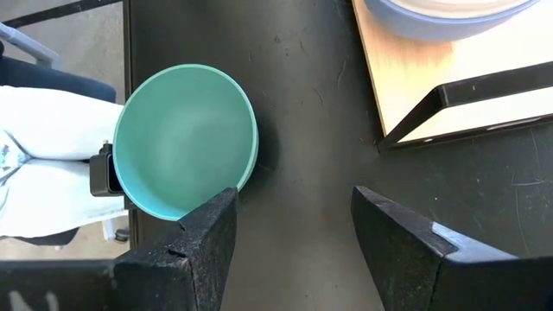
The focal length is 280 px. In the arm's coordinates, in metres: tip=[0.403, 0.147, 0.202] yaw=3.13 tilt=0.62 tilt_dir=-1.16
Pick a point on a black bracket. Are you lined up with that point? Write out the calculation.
Black bracket: pixel (449, 98)
Where the gripper would land if lowered straight down: (338, 210)
Error right in the image ~ 0.060 m
Error up in the image ~ 0.044 m
Image right, in the arm's axes = (cos(yaw), sin(yaw)) = (cos(3.13), sin(3.13)) = (-1.000, 0.012)
Image up, in the arm's axes = (-sin(yaw), cos(yaw)) = (-0.012, -1.000)
Move = error right * image right + error up * image up = 0.060 * (-1.000, 0.012) + 0.044 * (-0.012, -1.000) = (-0.061, -0.043) m
Target = tip + move = (0.403, 0.147) + (-0.061, -0.043) = (0.342, 0.104) m
Distance to move = sqrt((-0.061)**2 + (-0.043)**2) = 0.075 m
Lined up (within 0.02 m)? 0.075 >= 0.02, so no
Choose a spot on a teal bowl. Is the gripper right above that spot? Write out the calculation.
Teal bowl: pixel (187, 142)
Where the gripper would land if lowered straight down: (338, 210)
Error right in the image ~ -0.163 m
Error up in the image ~ 0.075 m
Image right, in the arm's axes = (cos(yaw), sin(yaw)) = (cos(3.13), sin(3.13)) = (-1.000, 0.012)
Image up, in the arm's axes = (-sin(yaw), cos(yaw)) = (-0.012, -1.000)
Move = error right * image right + error up * image up = -0.163 * (-1.000, 0.012) + 0.075 * (-0.012, -1.000) = (0.162, -0.077) m
Target = tip + move = (0.403, 0.147) + (0.162, -0.077) = (0.565, 0.070) m
Distance to move = sqrt(0.162**2 + (-0.077)**2) = 0.179 m
Lined up (within 0.02 m)? 0.179 >= 0.02, so no
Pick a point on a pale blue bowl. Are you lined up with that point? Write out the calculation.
Pale blue bowl: pixel (441, 13)
Where the gripper would land if lowered straight down: (338, 210)
Error right in the image ~ 0.082 m
Error up in the image ~ 0.129 m
Image right, in the arm's axes = (cos(yaw), sin(yaw)) = (cos(3.13), sin(3.13)) = (-1.000, 0.012)
Image up, in the arm's axes = (-sin(yaw), cos(yaw)) = (-0.012, -1.000)
Move = error right * image right + error up * image up = 0.082 * (-1.000, 0.012) + 0.129 * (-0.012, -1.000) = (-0.084, -0.128) m
Target = tip + move = (0.403, 0.147) + (-0.084, -0.128) = (0.319, 0.019) m
Distance to move = sqrt((-0.084)**2 + (-0.128)**2) = 0.153 m
Lined up (within 0.02 m)? 0.153 >= 0.02, so no
